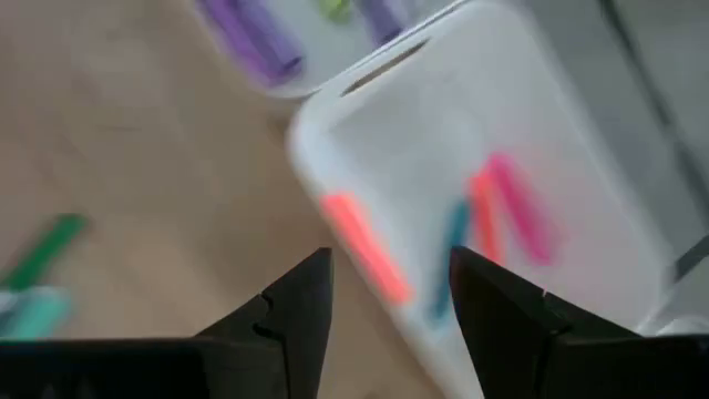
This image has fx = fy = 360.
The surface at (431, 338) is farther from the camera than the surface at (112, 188) by 0.037 meters.
The surface at (287, 120) is farther from the camera than the surface at (461, 308) by 0.134 meters.
The surface at (495, 190) is farther from the camera than the surface at (550, 102) by 0.058 meters.
